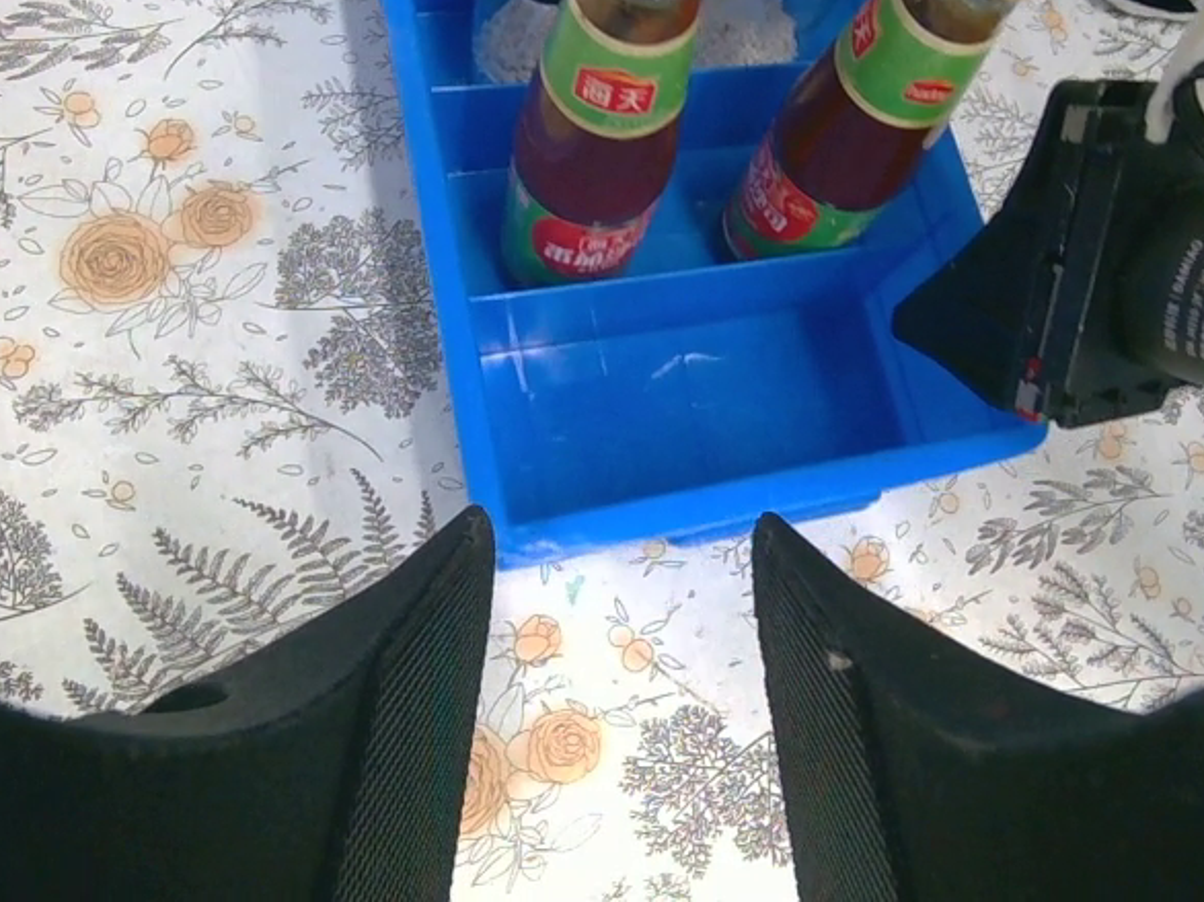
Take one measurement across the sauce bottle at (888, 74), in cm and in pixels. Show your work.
Physical span ≈ 4.0 cm
Endpoints: (837, 39), (947, 115)
Span in pixels = √((947 − 837)² + (115 − 39)²) = 134 px
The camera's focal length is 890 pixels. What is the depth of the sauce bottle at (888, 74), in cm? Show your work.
Depth = focal length × physical span / span in pixels = 890 × 4.0 / 134 = 26.6 cm
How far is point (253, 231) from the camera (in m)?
0.35
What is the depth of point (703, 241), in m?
0.38
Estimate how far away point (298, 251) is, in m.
0.36
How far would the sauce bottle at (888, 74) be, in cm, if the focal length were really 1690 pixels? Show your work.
Depth = focal length × physical span / span in pixels = 1690 × 4.0 / 134 = 50.4 cm
